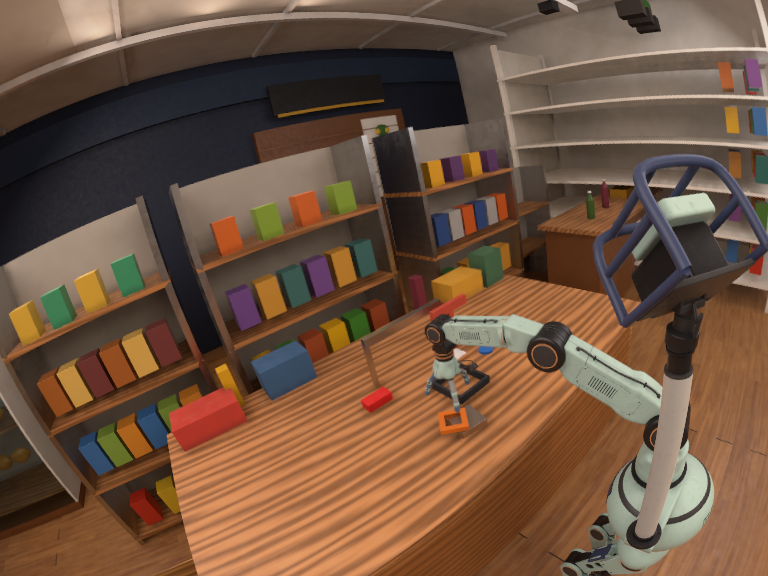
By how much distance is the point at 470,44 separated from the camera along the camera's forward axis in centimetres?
535.9

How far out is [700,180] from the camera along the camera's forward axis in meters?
2.712

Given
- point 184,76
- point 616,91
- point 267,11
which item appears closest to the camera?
point 267,11

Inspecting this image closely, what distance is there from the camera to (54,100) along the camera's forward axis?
2369 mm

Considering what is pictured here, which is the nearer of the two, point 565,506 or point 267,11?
point 565,506

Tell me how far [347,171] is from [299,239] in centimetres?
57.4

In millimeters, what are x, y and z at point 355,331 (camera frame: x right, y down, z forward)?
(-189, 288, 2370)

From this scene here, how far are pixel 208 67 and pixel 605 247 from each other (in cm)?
489.1

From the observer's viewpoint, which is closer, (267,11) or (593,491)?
(593,491)

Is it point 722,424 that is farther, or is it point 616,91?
point 616,91

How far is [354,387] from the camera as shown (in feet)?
5.246

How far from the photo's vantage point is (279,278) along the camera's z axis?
2.077 meters

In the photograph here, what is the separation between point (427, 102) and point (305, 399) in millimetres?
5604

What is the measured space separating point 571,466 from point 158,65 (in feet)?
17.029

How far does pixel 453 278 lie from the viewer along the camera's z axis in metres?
2.220

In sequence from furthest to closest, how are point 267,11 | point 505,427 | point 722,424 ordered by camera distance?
point 267,11
point 722,424
point 505,427

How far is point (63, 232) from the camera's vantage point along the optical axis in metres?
2.985

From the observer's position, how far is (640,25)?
257.9 centimetres

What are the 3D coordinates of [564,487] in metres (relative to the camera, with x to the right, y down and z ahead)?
(1.006, 1.112, 1.622)

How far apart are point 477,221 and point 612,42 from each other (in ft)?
12.605

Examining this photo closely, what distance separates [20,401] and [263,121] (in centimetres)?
415.5

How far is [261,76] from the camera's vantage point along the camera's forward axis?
3.940 m

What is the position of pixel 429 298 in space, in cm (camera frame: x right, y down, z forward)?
(35.0, 8.1, 275.9)
